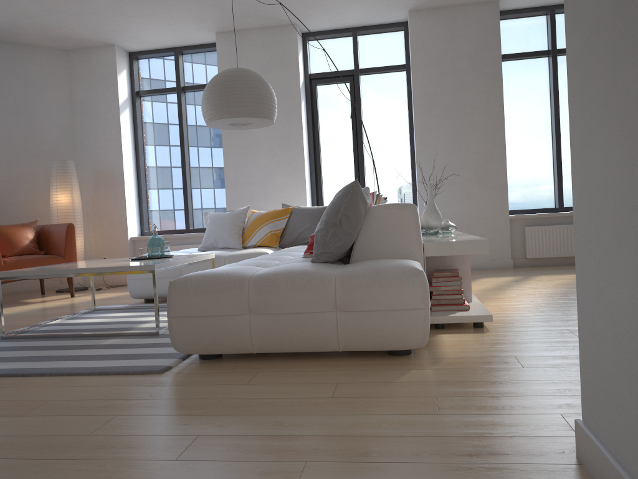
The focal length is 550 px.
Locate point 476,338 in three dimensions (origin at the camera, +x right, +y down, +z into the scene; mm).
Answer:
(811, 512, 2847)

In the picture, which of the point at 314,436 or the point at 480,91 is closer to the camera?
the point at 314,436

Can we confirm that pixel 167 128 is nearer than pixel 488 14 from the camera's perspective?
No

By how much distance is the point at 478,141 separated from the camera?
6.25 metres

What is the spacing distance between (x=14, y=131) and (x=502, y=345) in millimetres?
6258

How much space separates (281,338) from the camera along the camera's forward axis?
2.58 meters

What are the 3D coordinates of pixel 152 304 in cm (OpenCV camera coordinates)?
(-147, 57, 488)

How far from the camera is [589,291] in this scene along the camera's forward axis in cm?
132

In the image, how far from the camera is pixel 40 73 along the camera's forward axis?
678 centimetres

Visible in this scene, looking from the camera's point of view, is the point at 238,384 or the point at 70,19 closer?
the point at 238,384

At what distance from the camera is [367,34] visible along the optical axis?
6852 millimetres

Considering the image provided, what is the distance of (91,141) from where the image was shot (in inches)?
274

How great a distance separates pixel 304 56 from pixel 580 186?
235 inches

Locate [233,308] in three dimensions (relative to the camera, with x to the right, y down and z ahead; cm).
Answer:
(-40, 32, 260)

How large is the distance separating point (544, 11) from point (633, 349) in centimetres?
640

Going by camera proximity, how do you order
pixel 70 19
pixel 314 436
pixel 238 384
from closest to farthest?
pixel 314 436 < pixel 238 384 < pixel 70 19

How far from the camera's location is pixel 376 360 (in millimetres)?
2523

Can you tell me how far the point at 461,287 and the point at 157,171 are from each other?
5.17 m

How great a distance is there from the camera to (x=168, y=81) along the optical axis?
726cm

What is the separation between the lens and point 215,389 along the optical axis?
2218mm

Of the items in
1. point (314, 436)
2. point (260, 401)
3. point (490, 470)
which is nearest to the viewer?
point (490, 470)

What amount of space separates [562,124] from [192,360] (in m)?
5.53

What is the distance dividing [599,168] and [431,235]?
9.78 ft
